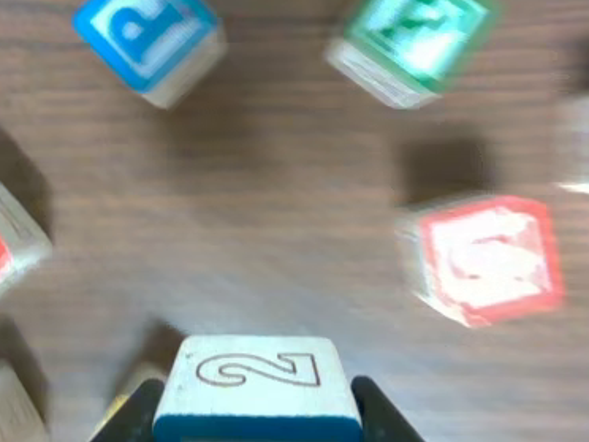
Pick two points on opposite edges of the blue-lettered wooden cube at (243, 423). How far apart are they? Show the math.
True span ≈ 2.9 cm
Endpoints: (154, 423), (360, 423)
Span in the image = 360 − 154 = 206 px
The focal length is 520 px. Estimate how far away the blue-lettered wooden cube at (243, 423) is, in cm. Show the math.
Depth = focal length × true span ÷ span in the image = 520 × 2.9 ÷ 206 = 7.3 cm
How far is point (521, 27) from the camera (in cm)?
16.9
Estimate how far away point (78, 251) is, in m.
0.180
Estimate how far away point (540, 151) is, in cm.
17.3
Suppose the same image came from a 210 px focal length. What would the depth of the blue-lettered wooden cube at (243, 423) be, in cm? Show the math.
Depth = focal length × true span ÷ span in the image = 210 × 2.9 ÷ 206 = 3.0 cm
